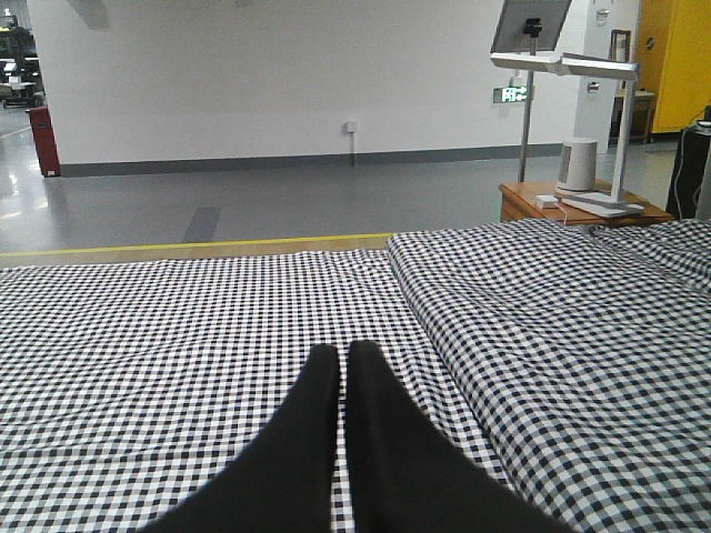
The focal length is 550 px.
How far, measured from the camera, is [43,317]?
116.8cm

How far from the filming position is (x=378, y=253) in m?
1.43

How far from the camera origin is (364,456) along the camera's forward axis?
3.74 inches

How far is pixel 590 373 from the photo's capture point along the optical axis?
2.609ft

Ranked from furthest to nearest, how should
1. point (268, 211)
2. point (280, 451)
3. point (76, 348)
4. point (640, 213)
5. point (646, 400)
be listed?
point (268, 211) → point (640, 213) → point (76, 348) → point (646, 400) → point (280, 451)

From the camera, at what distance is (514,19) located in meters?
2.09

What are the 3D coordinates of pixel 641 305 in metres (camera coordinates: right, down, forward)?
(0.518, 0.108, 0.963)

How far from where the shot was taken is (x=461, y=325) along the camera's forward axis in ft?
3.14

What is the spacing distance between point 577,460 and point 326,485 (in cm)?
64.6

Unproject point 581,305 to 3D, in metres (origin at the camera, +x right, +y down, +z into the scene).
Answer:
(0.425, 0.111, 0.988)

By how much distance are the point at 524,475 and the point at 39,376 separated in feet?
2.62

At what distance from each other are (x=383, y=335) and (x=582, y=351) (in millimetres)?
347

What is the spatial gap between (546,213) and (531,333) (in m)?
0.91

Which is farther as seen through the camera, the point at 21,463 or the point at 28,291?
the point at 28,291

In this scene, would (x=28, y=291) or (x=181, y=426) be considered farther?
(x=28, y=291)

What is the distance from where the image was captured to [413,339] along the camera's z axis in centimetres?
102.2

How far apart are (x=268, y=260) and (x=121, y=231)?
2168mm

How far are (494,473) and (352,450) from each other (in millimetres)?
679

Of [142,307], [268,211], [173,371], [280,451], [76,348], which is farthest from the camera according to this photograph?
[268,211]

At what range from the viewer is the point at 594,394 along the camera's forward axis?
0.75 metres

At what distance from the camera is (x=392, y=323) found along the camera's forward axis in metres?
1.08

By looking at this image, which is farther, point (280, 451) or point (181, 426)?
point (181, 426)

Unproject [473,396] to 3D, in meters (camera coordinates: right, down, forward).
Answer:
(0.195, 0.229, 0.824)
